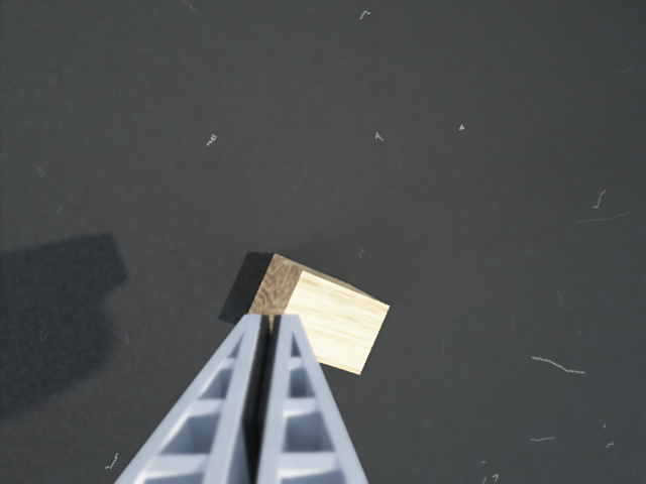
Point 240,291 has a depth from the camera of 18.1 cm.
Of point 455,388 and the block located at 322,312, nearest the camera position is the block located at 322,312.
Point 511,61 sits 21.6 cm from the camera.
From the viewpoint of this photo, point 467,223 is 22.1 cm away.
